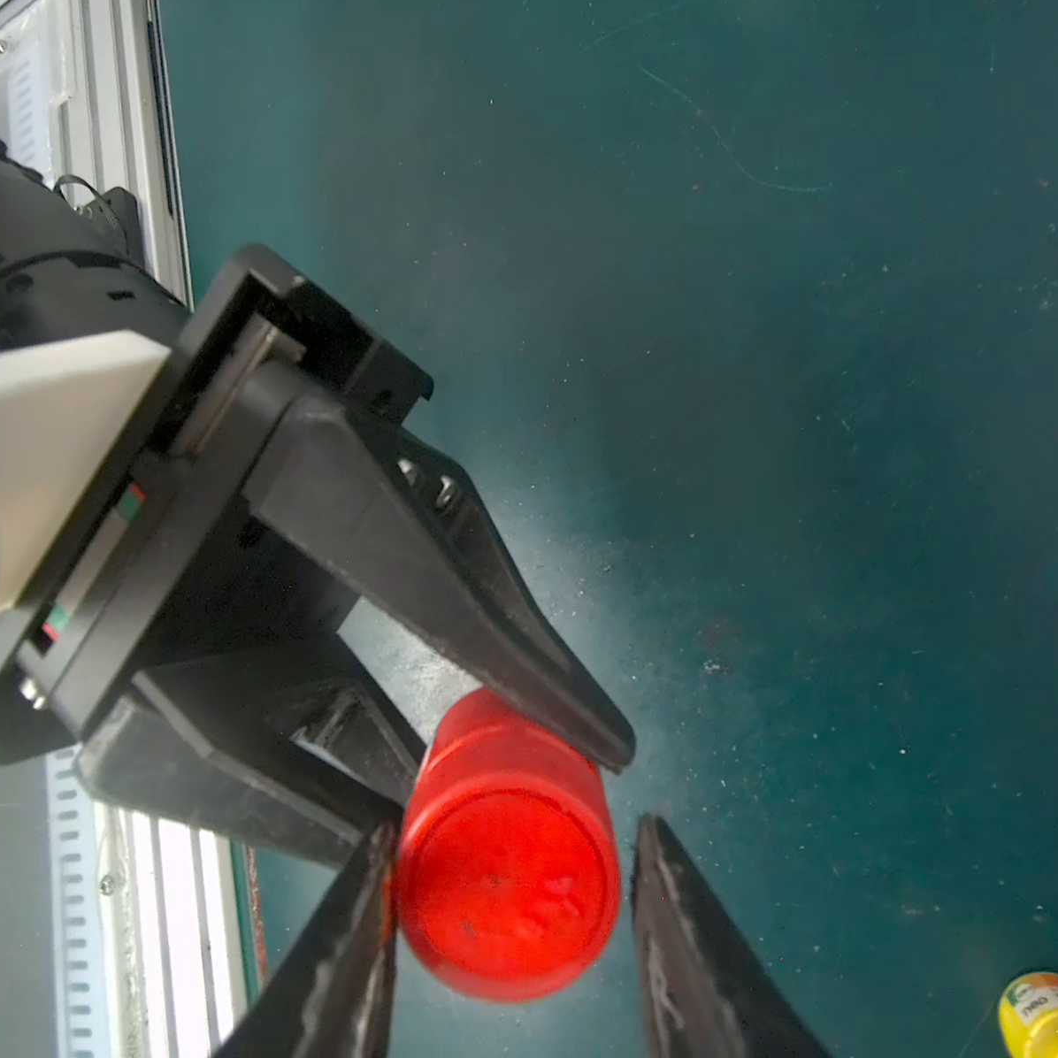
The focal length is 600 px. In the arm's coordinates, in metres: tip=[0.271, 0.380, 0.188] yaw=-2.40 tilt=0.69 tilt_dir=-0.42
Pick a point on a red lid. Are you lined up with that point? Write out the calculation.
Red lid: pixel (506, 893)
Spot straight below the gripper: (505, 855)
Offset right in the image ≈ 0.004 m
Offset up in the image ≈ 0.000 m
Image right, in the arm's axes = (cos(yaw), sin(yaw)) = (cos(-2.40), sin(-2.40)) = (-0.737, -0.675)
Image up, in the arm's axes = (-sin(yaw), cos(yaw)) = (0.675, -0.737)
Move = offset right · image right + offset up · image up = 0.004 · (-0.737, -0.675) + 0.000 · (0.675, -0.737) = (-0.003, -0.003) m
New position = tip + move = (0.271, 0.380) + (-0.003, -0.003) = (0.268, 0.377) m
Distance to move = √((-0.003)² + (-0.003)²) = 0.004 m
Lined up (within 0.02 m)? 0.004 < 0.02, so yes
